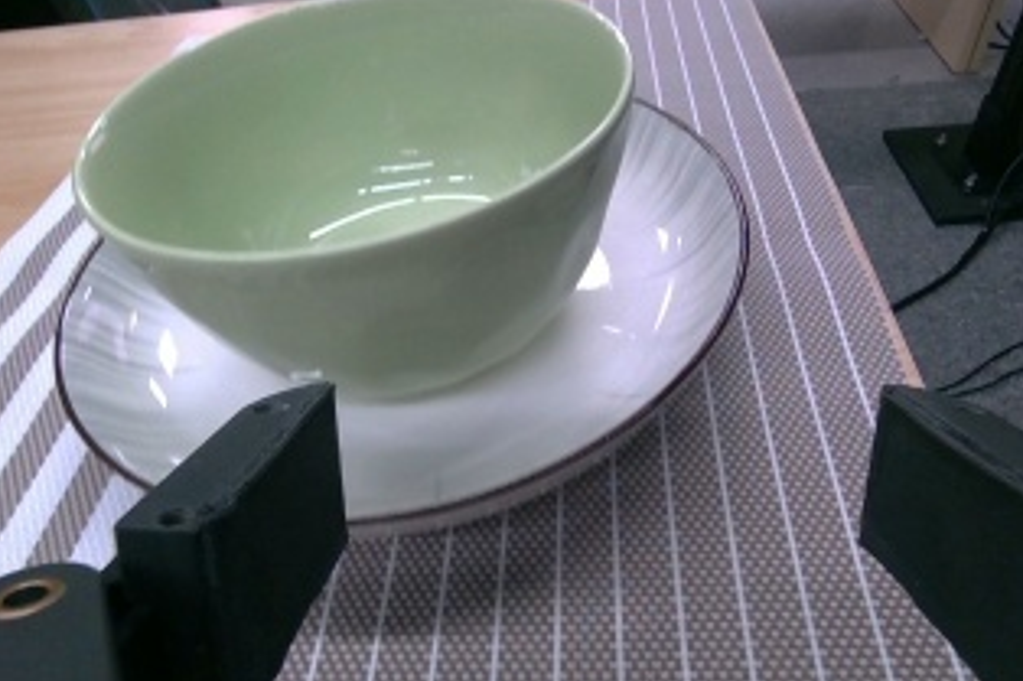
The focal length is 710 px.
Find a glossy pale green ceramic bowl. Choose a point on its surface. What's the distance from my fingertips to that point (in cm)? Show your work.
Where the fingertips would meet: at (601, 422), depth ≈ 11.2 cm
Glossy pale green ceramic bowl: at (343, 177), depth ≈ 21.2 cm
Ahead = object depth − fingertip depth = 21.2 − 11.2 = 10.0 cm
Right of the fingertips ≈ -6.9 cm
Down from the fingertips ≈ -6.7 cm
Total distance = √(ahead² + right² + down²) = √(10.0² + (-6.9)² + (-6.7)²) = 13.9 cm
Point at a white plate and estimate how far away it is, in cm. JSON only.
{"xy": [454, 454], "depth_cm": 17.1}
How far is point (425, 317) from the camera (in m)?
0.138
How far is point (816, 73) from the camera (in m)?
1.649
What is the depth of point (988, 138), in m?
1.254
